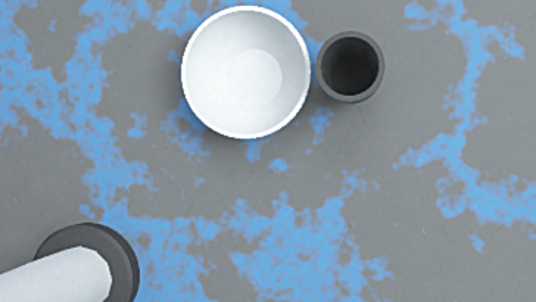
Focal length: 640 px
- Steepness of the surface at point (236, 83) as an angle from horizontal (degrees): 1
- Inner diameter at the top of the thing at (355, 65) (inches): 1.6
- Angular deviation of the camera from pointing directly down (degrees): 9
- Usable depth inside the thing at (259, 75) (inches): 1.5
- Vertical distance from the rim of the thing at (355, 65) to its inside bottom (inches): 2.6
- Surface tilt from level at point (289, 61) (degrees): 44
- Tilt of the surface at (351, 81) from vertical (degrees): 90
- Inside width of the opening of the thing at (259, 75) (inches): 3.7
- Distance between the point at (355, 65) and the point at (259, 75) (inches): 3.1
